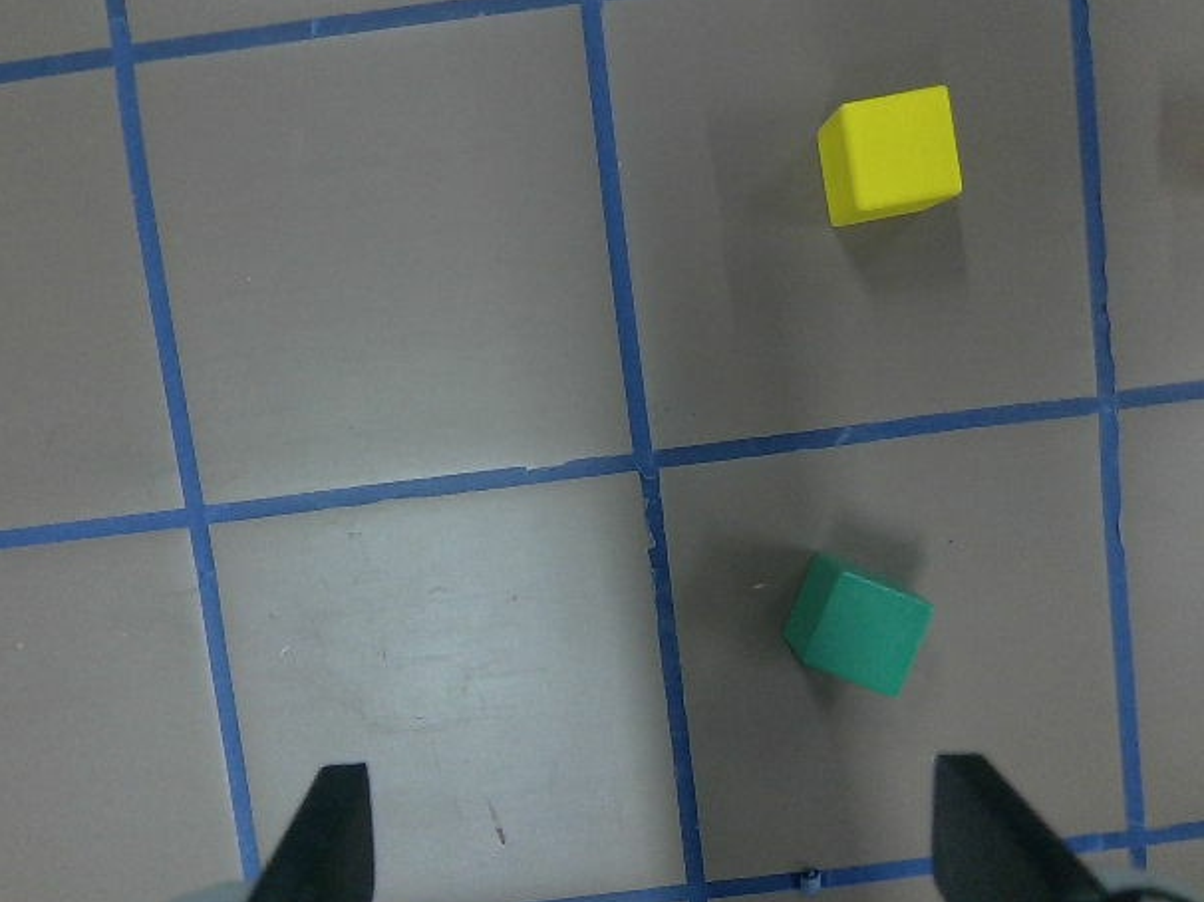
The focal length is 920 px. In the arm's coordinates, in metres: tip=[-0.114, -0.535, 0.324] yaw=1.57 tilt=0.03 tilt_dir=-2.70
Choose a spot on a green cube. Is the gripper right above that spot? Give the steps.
Green cube: pixel (857, 628)
Going straight down, the gripper lands at: (606, 510)
Gap right in the picture ~ 0.121 m
Gap up in the picture ~ -0.054 m
Picture right, in the arm's axes = (cos(yaw), sin(yaw)) = (cos(1.57), sin(1.57)) = (0.001, 1.000)
Picture up, in the arm's axes = (-sin(yaw), cos(yaw)) = (-1.000, 0.001)
Move = gap right * picture right + gap up * picture up = 0.121 * (0.001, 1.000) + (-0.054) * (-1.000, 0.001) = (0.054, 0.121) m
New position = tip + move = (-0.114, -0.535) + (0.054, 0.121) = (-0.060, -0.414) m
Distance to move = sqrt(0.054**2 + 0.121**2) = 0.133 m
Lined up (within 0.02 m)? 0.133 >= 0.02, so no
